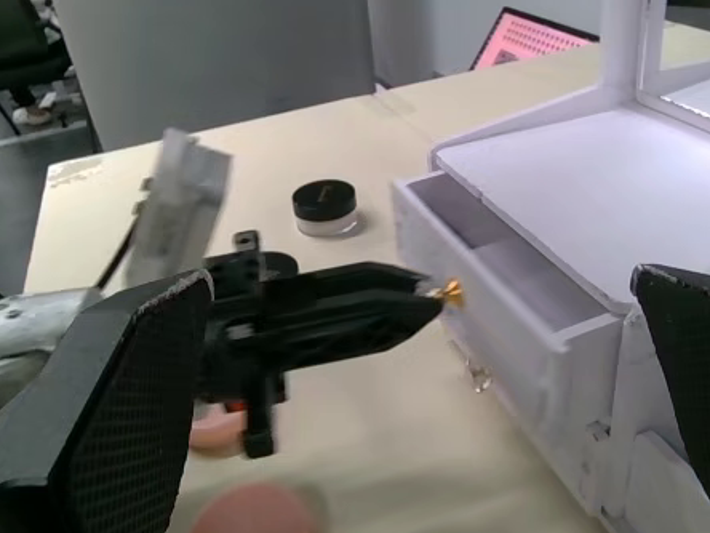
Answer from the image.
When pixel (183, 277) and pixel (661, 236) are compared by camera distance, the farther is pixel (661, 236).
When pixel (58, 234) and pixel (120, 295) are compared by camera distance, the farther is pixel (58, 234).
When pixel (528, 52) and pixel (523, 316) are compared by camera distance, the farther is pixel (528, 52).
The z-distance from the camera to pixel (42, 380) is seven centimetres.
The distance of pixel (661, 236) from pixel (42, 380) is about twenty-three centimetres.
